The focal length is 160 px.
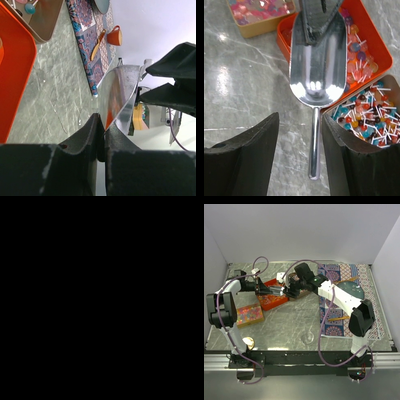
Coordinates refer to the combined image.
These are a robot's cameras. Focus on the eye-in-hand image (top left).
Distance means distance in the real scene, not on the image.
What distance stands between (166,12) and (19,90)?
765mm

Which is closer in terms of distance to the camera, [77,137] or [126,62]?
[77,137]

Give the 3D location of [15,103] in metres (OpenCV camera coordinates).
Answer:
(-0.095, 0.006, 0.190)

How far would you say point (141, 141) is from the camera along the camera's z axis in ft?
4.764

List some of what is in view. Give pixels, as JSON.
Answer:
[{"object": "metal scoop", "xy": [120, 94]}]

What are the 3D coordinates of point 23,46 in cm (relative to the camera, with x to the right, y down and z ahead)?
(-9.7, -6.7, 21.5)

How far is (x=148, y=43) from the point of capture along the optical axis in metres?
0.830

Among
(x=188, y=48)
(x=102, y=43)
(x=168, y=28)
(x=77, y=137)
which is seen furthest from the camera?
(x=168, y=28)

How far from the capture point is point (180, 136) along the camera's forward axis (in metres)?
1.243

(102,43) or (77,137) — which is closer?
(77,137)

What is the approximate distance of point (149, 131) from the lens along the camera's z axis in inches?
52.88

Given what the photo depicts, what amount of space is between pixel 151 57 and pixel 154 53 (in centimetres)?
3.0

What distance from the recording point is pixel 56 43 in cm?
34.8

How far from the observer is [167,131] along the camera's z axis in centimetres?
129.0

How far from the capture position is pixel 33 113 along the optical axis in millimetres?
293

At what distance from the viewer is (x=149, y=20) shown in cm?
75.9

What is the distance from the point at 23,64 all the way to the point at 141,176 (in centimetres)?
21.7

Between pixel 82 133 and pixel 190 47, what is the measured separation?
0.197m
